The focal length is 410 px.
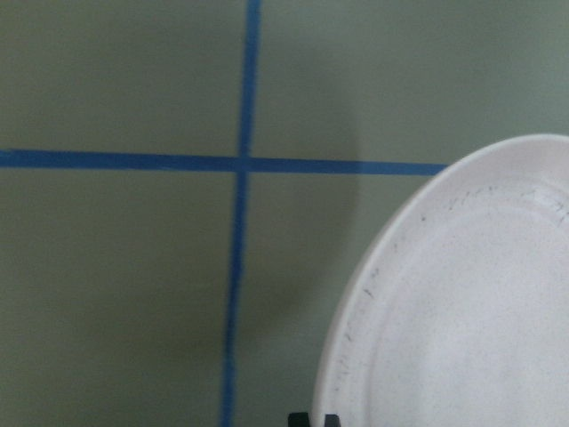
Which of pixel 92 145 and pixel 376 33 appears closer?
pixel 92 145

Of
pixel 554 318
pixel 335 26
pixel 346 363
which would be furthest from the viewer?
pixel 335 26

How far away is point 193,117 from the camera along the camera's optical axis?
0.259 m

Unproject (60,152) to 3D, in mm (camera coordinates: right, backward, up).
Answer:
(-125, -229, 35)

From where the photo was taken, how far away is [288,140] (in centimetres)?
29.2

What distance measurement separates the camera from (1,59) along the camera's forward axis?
0.211 metres

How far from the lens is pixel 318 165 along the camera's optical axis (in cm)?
30.6

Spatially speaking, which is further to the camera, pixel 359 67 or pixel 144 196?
pixel 359 67

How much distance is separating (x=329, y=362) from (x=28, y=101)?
20.2cm

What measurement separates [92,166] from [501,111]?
1.179 feet

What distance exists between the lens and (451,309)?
197 mm

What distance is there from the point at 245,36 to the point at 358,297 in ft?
0.615

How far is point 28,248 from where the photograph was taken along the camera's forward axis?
0.751 feet

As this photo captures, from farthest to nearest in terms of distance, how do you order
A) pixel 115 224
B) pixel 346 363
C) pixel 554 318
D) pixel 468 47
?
pixel 468 47 > pixel 115 224 > pixel 554 318 > pixel 346 363

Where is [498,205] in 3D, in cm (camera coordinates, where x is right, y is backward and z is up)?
(10.6, -20.5, 0.5)

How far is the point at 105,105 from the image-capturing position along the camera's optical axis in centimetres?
23.6

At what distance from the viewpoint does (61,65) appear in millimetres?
223

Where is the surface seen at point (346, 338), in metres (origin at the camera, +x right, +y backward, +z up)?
(0.024, -0.164, -0.049)

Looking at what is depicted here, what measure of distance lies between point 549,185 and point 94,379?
283 mm

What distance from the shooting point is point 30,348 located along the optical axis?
0.238 m

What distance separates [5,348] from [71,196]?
93 millimetres

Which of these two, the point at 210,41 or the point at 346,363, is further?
the point at 210,41

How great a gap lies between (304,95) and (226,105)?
59 mm
